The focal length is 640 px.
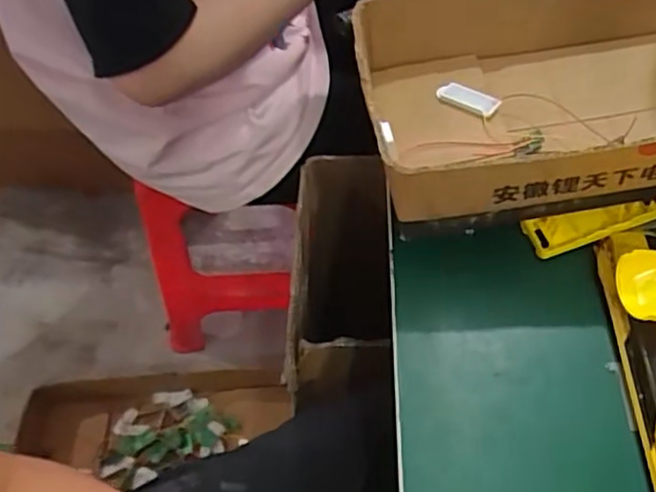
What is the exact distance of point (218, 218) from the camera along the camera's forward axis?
1451 mm

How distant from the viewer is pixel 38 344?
1356 mm

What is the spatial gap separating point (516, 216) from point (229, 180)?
467 mm

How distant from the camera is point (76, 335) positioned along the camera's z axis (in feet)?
4.459

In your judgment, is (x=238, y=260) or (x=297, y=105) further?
(x=238, y=260)

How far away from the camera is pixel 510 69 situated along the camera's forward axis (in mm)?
573

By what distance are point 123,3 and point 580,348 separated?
52.1 cm

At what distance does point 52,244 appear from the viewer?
144.3 cm

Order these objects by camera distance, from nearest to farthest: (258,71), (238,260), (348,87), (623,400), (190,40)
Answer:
(623,400), (190,40), (258,71), (348,87), (238,260)

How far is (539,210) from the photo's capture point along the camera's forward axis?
45.0cm

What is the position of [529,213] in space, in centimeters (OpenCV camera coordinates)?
(14.8, -2.4, 45.2)

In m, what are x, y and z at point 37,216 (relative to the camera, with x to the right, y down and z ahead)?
(-0.587, -0.061, 1.496)

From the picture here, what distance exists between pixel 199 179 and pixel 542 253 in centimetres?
49.0

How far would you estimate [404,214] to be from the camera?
0.446 metres

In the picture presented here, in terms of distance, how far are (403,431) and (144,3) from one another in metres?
0.470

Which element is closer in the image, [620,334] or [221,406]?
[620,334]

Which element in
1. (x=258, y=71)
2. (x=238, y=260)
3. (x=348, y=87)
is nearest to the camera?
(x=258, y=71)

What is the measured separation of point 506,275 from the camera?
468 millimetres

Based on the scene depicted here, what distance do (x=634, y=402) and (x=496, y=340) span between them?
10.2 centimetres

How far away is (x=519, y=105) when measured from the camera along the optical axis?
0.530 m

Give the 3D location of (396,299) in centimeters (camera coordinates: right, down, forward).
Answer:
(5.1, 3.9, 46.4)

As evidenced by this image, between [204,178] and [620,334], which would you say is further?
[204,178]

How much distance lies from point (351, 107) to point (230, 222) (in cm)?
60.1
